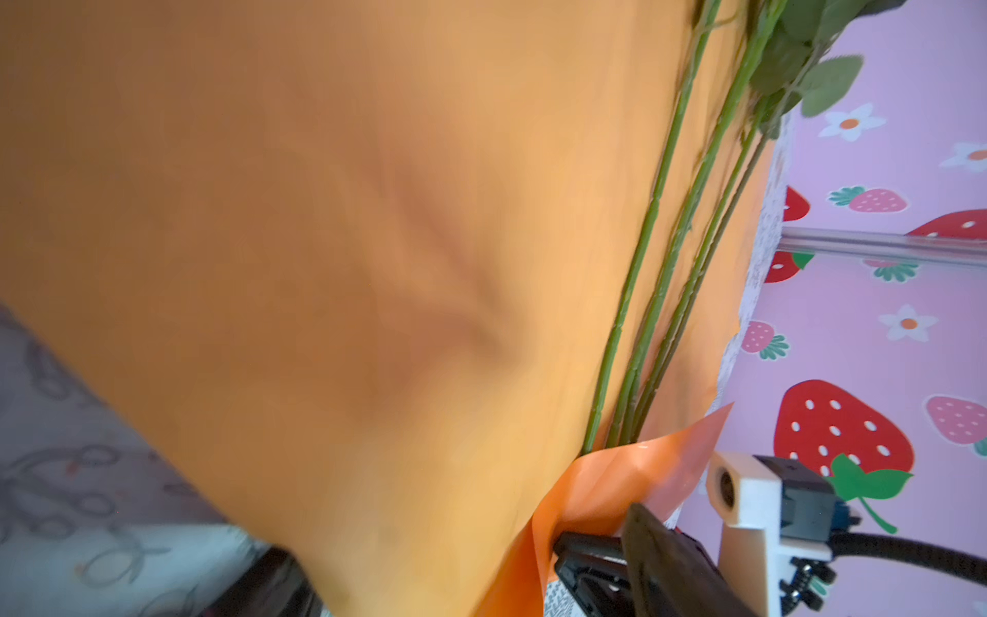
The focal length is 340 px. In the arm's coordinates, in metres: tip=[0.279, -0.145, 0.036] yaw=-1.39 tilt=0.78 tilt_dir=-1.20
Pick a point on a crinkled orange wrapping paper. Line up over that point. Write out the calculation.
Crinkled orange wrapping paper: pixel (324, 202)
Going straight down, the gripper lands at: (411, 463)
Error right in the image ≈ -0.019 m
Error up in the image ≈ 0.077 m
Image right, in the arm's axes = (cos(yaw), sin(yaw)) = (cos(-1.39), sin(-1.39)) = (0.180, -0.984)
Image up, in the arm's axes = (-sin(yaw), cos(yaw)) = (0.984, 0.180)
Move = error right · image right + error up · image up = -0.019 · (0.180, -0.984) + 0.077 · (0.984, 0.180) = (0.072, 0.033) m
Target = tip + move = (0.279, -0.145) + (0.072, 0.033) = (0.351, -0.112) m
Distance to move = √(0.072² + 0.033²) = 0.079 m
Lined up to begin with (within 0.02 m)? 0.079 ≥ 0.02, so no
